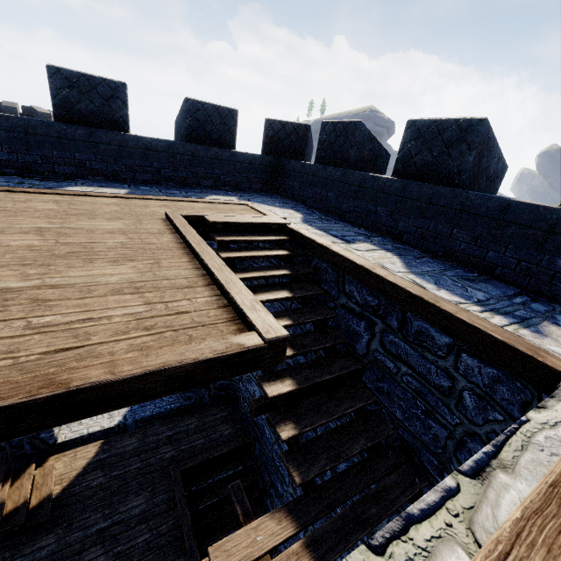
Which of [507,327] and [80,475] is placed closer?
[507,327]

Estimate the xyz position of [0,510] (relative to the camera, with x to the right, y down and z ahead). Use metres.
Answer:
(-5.10, 4.19, 5.11)

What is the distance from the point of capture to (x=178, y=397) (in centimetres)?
814

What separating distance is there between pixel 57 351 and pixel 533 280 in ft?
15.4

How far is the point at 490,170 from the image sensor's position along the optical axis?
4504 millimetres

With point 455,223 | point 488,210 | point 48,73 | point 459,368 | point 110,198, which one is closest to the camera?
point 459,368

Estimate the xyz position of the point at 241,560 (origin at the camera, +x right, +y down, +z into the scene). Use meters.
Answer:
(-0.31, 2.19, 2.20)

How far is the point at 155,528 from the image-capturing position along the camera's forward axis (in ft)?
18.4

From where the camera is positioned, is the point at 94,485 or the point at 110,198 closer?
the point at 110,198

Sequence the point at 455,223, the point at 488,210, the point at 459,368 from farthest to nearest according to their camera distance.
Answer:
the point at 455,223, the point at 488,210, the point at 459,368

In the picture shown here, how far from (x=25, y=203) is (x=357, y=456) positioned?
19.4 ft

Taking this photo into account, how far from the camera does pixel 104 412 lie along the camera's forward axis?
1338 millimetres

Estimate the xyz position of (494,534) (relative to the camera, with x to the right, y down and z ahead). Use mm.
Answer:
(734, 869, 960)

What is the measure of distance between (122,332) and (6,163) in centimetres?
628

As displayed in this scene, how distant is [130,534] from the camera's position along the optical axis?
5457 millimetres

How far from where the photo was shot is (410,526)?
0.97m

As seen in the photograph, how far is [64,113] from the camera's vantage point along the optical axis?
5711 millimetres

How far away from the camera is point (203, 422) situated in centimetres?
784

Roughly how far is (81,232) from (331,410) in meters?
3.43

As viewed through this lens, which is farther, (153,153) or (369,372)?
(153,153)

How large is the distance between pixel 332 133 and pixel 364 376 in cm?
544

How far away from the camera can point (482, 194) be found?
150 inches

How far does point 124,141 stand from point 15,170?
2.11 meters
